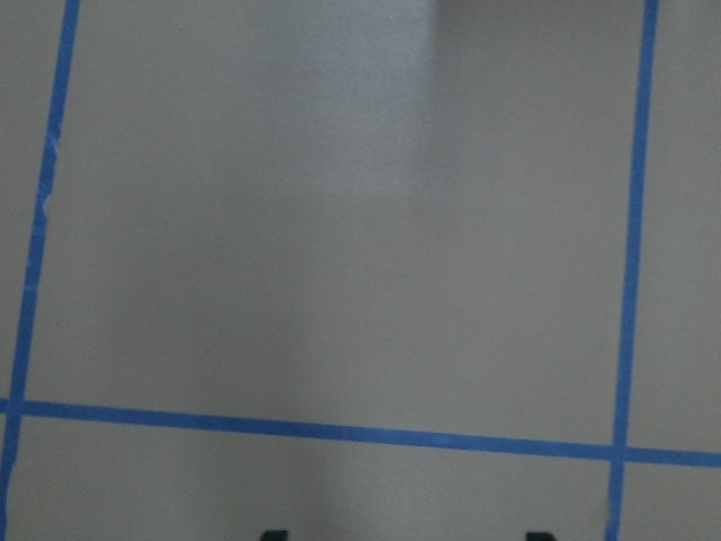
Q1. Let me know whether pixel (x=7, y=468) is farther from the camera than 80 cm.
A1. Nope.

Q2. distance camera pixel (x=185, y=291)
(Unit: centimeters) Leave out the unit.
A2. 35

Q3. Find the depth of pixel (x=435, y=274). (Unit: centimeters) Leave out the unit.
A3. 35

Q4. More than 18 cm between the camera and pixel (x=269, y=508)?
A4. Yep.

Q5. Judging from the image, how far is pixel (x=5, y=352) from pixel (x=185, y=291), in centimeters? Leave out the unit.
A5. 12

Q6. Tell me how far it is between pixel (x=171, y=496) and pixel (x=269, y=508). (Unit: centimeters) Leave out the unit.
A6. 6

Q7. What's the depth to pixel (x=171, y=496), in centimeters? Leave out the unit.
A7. 34

